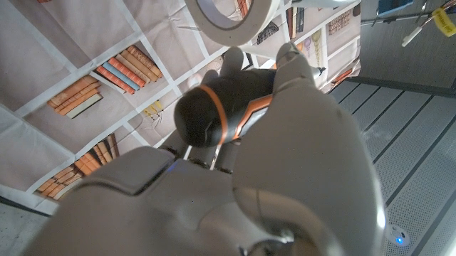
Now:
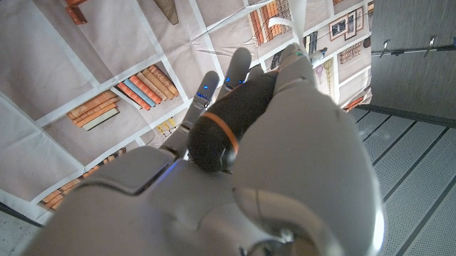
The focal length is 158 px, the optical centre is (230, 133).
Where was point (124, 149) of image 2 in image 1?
[113, 135]
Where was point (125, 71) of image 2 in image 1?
[102, 53]
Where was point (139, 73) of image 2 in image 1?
[118, 55]
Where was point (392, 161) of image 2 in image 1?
[378, 131]
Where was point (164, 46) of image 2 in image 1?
[141, 24]
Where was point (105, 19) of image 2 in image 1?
out of view
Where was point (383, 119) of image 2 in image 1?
[373, 90]
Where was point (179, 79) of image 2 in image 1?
[162, 59]
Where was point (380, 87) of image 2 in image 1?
[369, 58]
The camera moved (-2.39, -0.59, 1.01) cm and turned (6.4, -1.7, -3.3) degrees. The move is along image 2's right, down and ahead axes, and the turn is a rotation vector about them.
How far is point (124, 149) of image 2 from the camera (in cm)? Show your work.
Same point in image 1: (113, 135)
Lens distortion: small
Without the rotation = (113, 135) rotated by (-6.4, 1.7, 3.3) degrees = (119, 146)
Disparity in x = 119 - 124 = -5 px, too small to triangulate
Depth by eye ~ 52.6 cm
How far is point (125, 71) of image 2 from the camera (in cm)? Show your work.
Same point in image 1: (102, 53)
Lens distortion: small, but non-square pixels can throw off triangulation
Depth by eye ~ 45.2 cm
